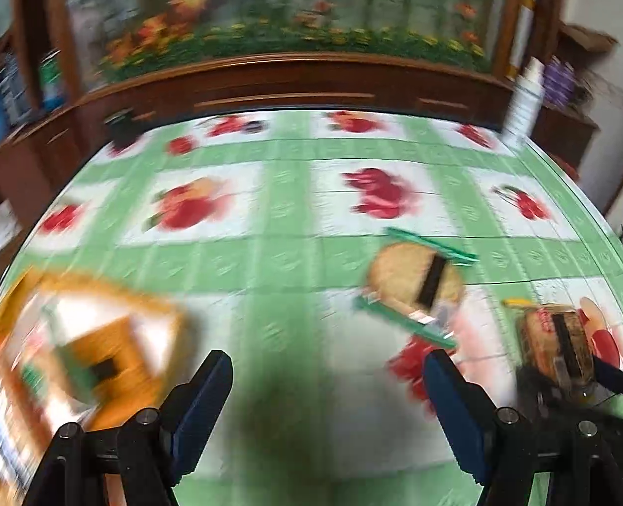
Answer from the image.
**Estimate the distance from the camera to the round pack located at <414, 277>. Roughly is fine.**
roughly 21 cm

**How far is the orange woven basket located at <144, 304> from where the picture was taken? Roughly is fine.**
roughly 18 cm

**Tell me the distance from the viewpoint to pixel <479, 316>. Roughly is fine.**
roughly 21 cm

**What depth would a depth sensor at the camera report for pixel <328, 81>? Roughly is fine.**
roughly 99 cm

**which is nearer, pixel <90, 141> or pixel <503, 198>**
pixel <503, 198>

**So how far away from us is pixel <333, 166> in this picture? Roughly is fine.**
roughly 35 cm

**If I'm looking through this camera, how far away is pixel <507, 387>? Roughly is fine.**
roughly 17 cm

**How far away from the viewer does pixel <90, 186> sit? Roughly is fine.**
roughly 34 cm

